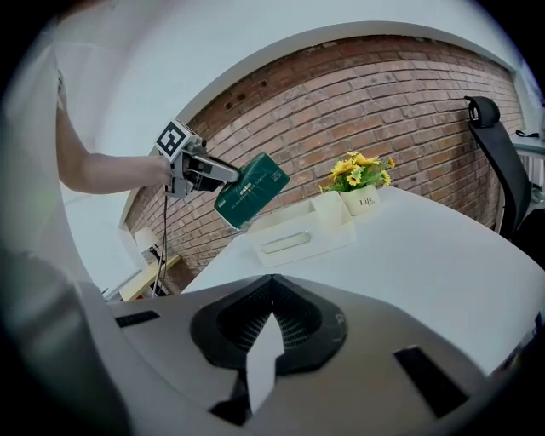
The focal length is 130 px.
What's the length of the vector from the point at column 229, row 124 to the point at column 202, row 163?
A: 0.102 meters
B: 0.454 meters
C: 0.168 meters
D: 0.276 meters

B

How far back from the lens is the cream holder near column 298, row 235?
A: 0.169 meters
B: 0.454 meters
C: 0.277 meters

C

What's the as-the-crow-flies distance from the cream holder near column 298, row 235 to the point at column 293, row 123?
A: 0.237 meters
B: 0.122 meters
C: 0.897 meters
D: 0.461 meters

D

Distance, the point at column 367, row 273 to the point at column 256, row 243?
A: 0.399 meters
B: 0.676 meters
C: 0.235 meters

C

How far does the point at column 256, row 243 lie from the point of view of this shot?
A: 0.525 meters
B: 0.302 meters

B

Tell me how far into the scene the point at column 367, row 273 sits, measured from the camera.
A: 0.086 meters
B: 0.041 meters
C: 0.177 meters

C

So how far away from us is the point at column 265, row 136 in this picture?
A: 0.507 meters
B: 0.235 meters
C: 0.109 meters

A

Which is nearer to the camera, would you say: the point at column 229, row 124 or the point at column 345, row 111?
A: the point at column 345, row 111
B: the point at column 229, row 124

A

